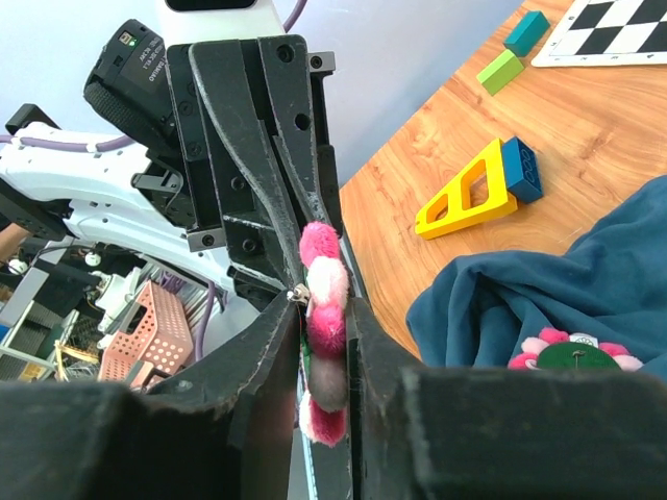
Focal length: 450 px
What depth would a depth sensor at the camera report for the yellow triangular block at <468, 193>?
487 millimeters.
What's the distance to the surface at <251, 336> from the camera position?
102 millimeters.
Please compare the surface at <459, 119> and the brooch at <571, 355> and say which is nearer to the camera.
The brooch at <571, 355>.
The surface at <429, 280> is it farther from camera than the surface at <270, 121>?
Yep.
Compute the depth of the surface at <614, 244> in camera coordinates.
323 millimeters.
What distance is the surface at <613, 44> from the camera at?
455 millimeters.
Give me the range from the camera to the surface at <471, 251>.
459 millimeters.
